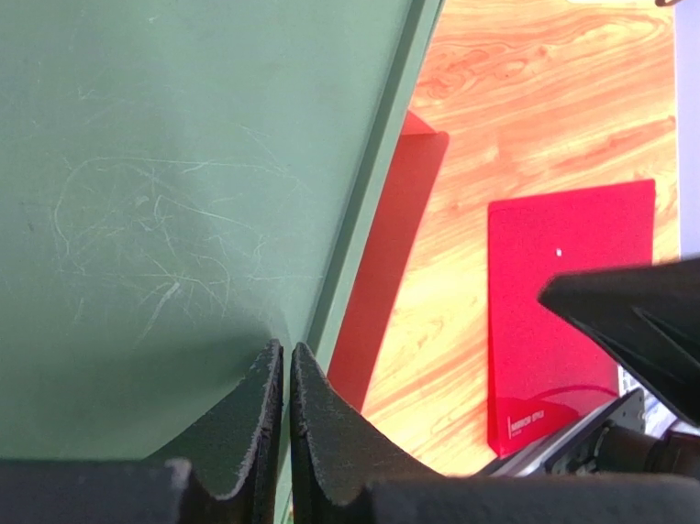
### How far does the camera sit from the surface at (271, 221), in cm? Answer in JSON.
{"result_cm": 14.1}

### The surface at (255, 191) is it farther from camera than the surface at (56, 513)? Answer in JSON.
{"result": true}

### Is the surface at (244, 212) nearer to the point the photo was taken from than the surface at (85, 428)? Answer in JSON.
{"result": false}

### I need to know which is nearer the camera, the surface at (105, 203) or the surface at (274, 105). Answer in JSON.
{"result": "surface at (105, 203)"}

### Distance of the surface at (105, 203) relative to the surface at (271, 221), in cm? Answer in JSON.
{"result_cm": 4.0}

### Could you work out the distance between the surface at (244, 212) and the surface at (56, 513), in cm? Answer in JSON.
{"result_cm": 11.0}

